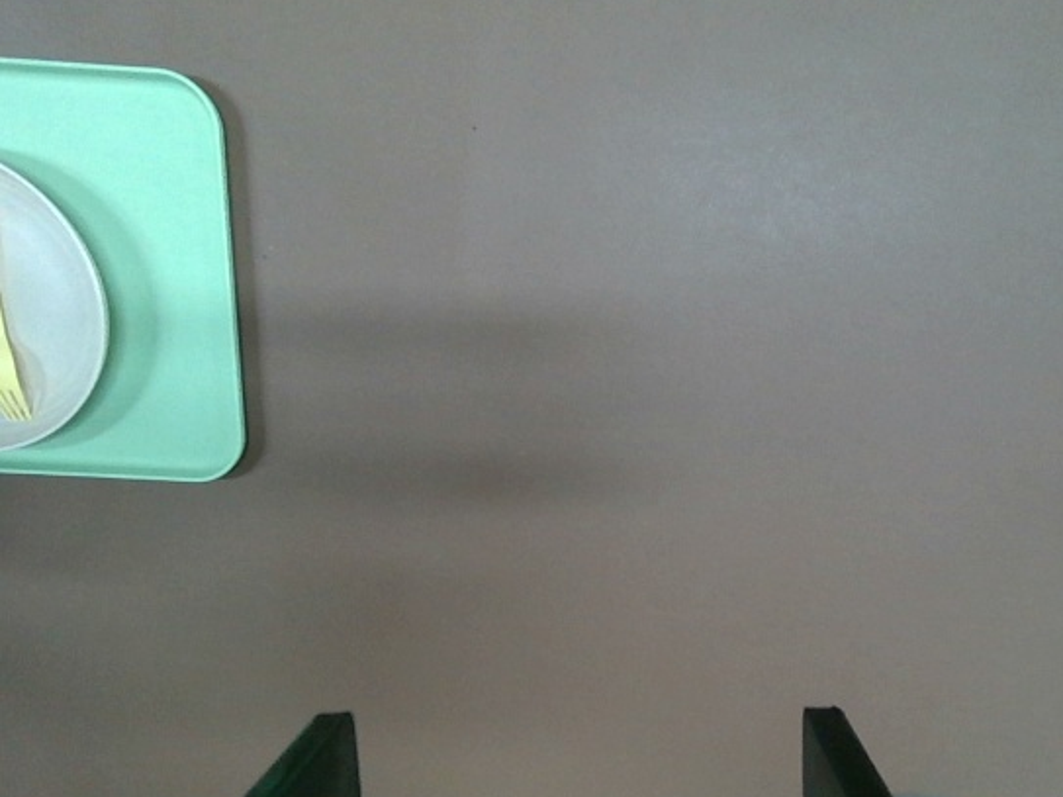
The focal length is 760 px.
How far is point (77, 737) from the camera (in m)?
0.590
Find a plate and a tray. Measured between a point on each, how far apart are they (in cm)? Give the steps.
Plate: pixel (49, 281), depth ≈ 49.8 cm
Tray: pixel (120, 143), depth ≈ 47.7 cm
Offset across the image ≈ 10.3 cm
Depth offset = 49.8 - 47.7 = 2.1 cm
Total distance = sqrt(offset across the image^2 + depth offset^2) = sqrt(10.3^2 + 2.1^2) = 10.5 cm
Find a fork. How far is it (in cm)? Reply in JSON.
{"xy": [14, 408], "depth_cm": 51.3}
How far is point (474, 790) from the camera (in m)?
0.604
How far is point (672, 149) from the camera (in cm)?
48.2
